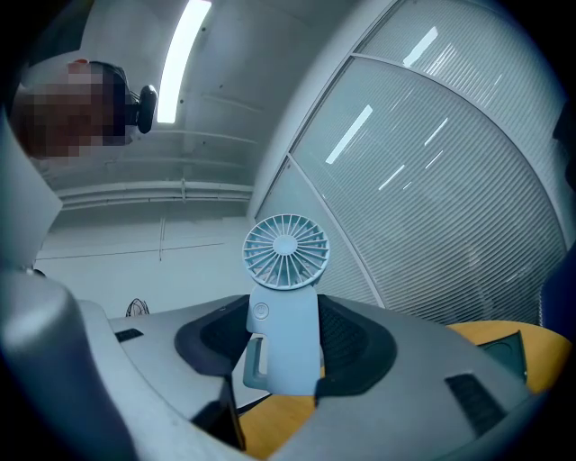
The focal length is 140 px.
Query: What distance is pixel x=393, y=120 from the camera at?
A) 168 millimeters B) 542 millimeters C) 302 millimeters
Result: B
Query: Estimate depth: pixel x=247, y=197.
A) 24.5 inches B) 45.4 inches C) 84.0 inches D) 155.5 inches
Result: C
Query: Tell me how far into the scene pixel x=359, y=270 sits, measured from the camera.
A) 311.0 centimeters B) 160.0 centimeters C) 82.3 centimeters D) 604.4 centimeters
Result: C
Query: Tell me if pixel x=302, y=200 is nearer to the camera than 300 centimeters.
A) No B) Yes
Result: B
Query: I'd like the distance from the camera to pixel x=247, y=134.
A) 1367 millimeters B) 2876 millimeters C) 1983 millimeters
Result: C
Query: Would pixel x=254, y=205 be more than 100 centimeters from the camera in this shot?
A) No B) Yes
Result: B
